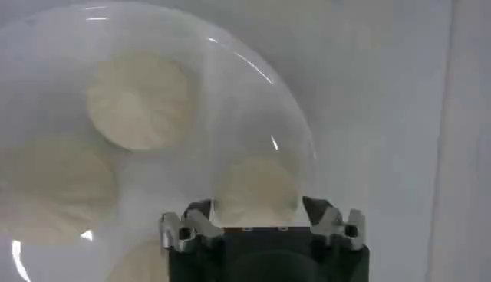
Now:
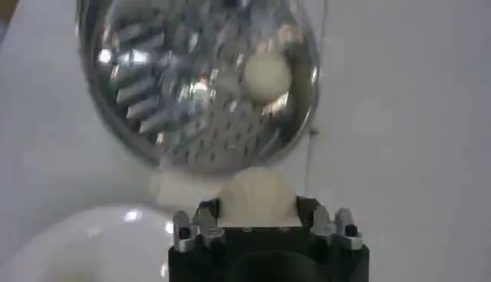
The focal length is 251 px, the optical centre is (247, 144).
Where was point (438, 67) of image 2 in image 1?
out of view
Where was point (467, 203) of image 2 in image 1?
out of view
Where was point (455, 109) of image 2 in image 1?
out of view
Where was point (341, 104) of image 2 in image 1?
out of view
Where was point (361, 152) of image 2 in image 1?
out of view
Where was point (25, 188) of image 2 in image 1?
out of view
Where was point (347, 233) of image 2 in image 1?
on the gripper
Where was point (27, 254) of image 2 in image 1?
out of view
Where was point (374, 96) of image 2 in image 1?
out of view
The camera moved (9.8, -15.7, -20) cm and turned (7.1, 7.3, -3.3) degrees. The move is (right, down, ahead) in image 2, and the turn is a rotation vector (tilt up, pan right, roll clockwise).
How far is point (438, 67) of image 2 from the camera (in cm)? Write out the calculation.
Same point in image 1: out of view, so can't triangulate
Depth ≈ 47.8 cm
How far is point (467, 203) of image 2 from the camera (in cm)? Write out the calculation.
Same point in image 1: out of view, so can't triangulate
Depth ≈ 41.6 cm
